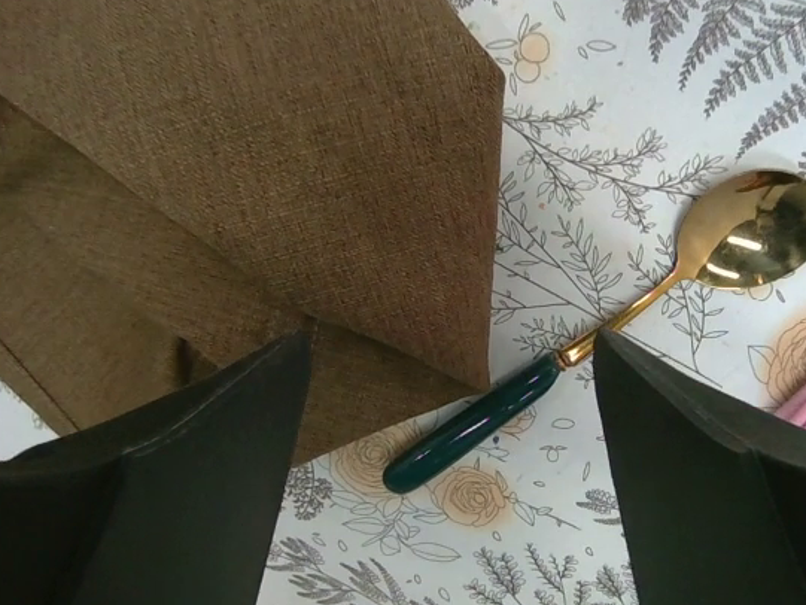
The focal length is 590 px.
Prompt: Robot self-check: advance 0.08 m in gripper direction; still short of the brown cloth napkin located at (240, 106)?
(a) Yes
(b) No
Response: (b) No

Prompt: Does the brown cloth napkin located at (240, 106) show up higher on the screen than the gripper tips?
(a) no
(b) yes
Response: (b) yes

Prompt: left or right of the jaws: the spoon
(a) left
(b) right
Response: (b) right

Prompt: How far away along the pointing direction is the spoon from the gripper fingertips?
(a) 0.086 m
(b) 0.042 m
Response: (b) 0.042 m

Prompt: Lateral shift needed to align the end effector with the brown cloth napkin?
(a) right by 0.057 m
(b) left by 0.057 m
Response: (b) left by 0.057 m

